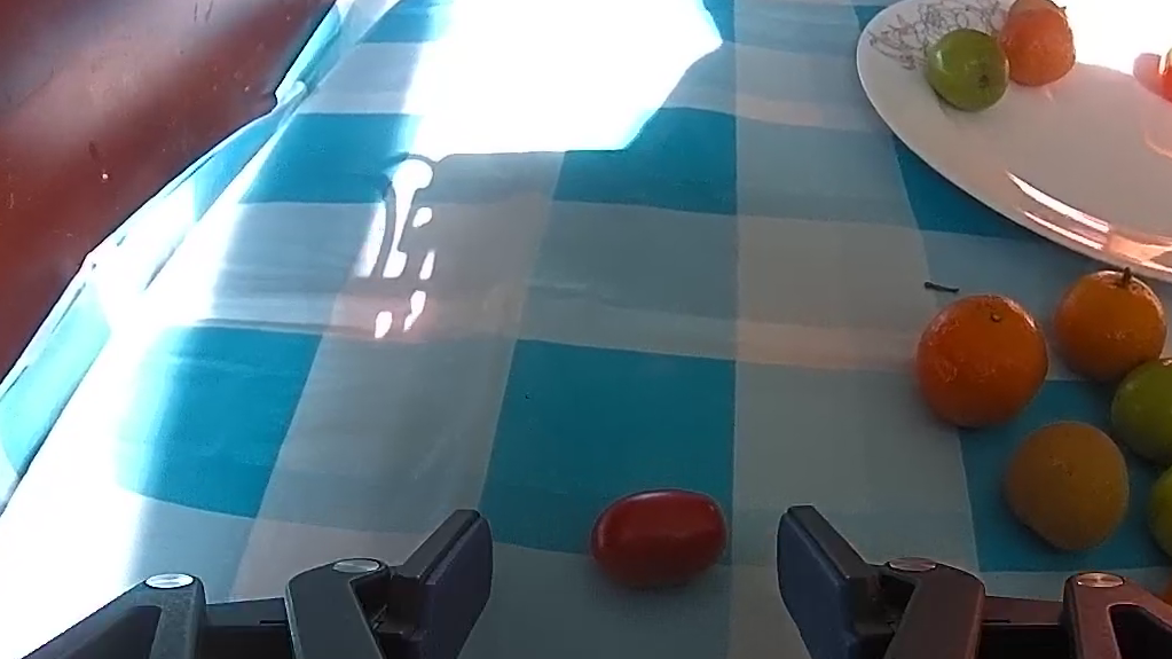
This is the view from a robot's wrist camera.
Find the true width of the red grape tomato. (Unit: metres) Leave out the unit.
0.028
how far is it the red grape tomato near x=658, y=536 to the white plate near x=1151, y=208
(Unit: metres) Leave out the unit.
0.212
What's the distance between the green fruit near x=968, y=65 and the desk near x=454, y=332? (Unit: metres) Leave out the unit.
0.197
